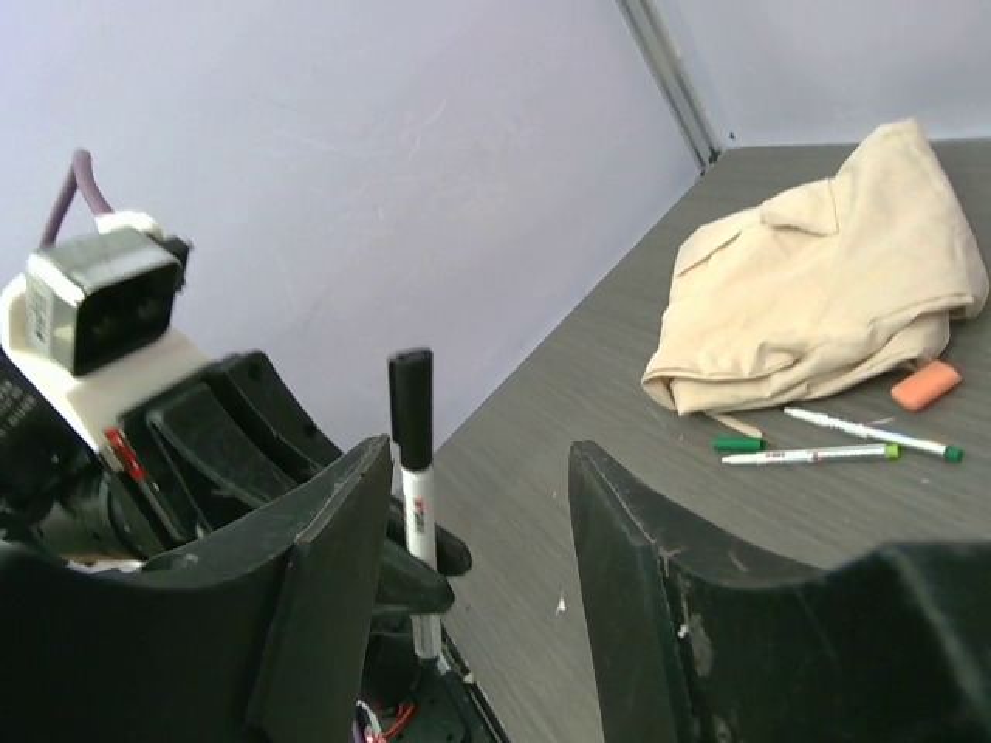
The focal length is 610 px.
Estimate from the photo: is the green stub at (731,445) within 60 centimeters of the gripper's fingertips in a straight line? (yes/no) Yes.
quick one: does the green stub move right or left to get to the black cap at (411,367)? left
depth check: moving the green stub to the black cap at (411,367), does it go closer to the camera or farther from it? closer
